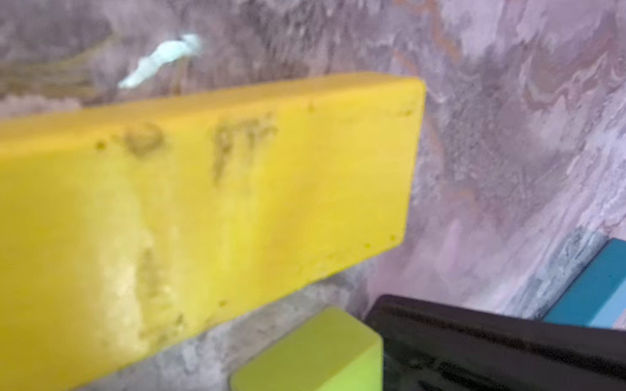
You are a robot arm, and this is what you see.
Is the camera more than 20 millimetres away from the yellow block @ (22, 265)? yes
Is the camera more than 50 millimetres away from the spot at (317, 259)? yes
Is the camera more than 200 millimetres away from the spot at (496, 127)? no
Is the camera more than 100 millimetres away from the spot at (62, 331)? no
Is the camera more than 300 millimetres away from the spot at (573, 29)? no
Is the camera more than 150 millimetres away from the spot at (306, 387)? no
